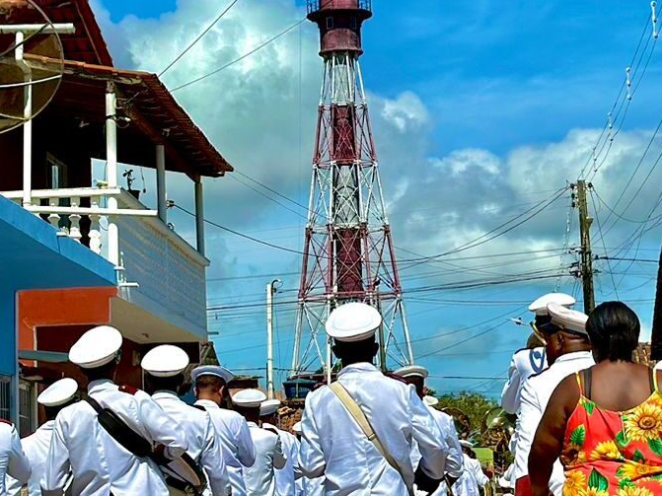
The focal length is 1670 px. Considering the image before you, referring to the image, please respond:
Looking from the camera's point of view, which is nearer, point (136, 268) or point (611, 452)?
point (611, 452)

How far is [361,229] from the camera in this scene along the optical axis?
56488 mm

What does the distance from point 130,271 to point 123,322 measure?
1741mm

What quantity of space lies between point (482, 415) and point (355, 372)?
5992cm

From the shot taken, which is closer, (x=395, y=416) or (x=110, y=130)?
(x=395, y=416)

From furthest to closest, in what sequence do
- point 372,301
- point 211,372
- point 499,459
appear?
point 372,301, point 499,459, point 211,372

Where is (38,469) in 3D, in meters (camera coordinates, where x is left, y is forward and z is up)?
(2.10, 12.01, -1.60)

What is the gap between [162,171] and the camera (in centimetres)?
2387

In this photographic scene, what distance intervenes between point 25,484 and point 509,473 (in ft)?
12.0

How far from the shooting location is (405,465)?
8.95 metres

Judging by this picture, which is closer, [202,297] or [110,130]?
[110,130]

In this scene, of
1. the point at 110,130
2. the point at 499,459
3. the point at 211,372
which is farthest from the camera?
the point at 499,459

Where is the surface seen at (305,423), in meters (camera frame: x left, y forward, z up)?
(0.14, 9.29, -0.98)

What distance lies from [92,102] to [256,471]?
862 centimetres

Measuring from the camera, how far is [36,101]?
1521 cm

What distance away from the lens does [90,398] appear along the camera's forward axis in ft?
31.7

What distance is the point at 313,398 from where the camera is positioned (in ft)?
30.2

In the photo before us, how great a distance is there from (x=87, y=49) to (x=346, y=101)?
34.3 m

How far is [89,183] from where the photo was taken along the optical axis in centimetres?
2605

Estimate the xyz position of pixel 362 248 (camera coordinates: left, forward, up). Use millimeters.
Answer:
(-1076, 57107, -35)

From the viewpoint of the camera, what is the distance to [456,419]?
24.8 meters

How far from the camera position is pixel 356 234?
186 ft

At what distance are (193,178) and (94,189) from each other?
24.9ft
